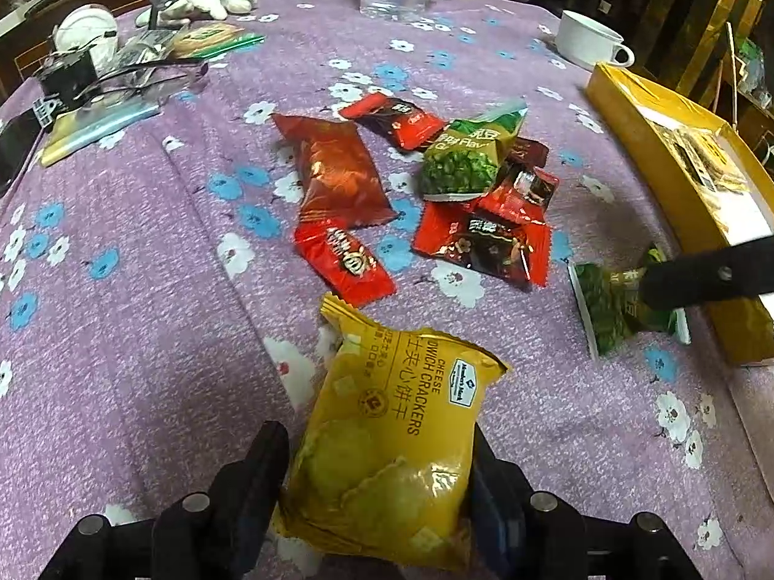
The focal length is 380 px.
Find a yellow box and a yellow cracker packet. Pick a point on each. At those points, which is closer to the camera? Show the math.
Yellow box: pixel (631, 103), depth ≈ 21.8 cm
Yellow cracker packet: pixel (379, 480), depth ≈ 8.9 cm
Depths: 8.9 < 21.8
Closer: yellow cracker packet
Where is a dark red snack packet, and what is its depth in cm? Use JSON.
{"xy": [331, 250], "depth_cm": 14.9}
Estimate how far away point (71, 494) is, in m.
0.108
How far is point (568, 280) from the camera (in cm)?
17.2
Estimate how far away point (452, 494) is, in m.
0.089
